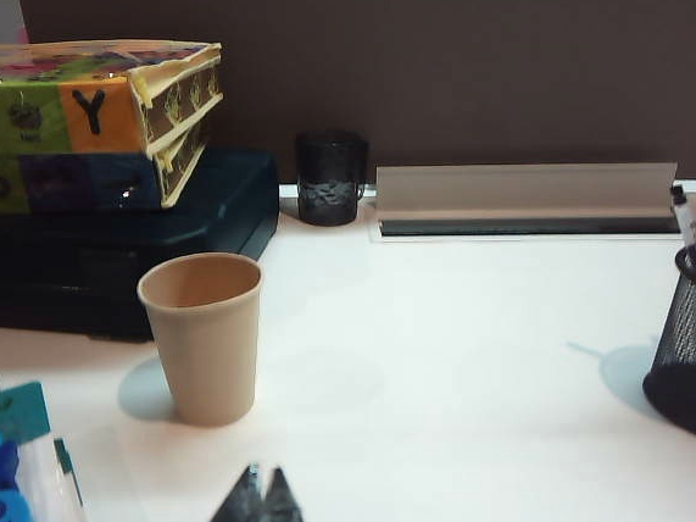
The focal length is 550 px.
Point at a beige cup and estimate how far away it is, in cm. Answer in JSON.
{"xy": [204, 337], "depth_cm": 31.9}
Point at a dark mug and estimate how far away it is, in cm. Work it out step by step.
Location: (330, 176)
Endpoints: (331, 131), (331, 226)
Apparent size = 226 - 131 = 95 px
Physical size ≈ 11.5 cm
Depth = focal length × physical size / apparent size = 550 × 11.5 / 95 = 66.6 cm
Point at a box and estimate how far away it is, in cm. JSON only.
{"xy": [62, 127], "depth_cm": 40.4}
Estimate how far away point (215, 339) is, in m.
0.322
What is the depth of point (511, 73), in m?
0.659
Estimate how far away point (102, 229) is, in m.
0.427
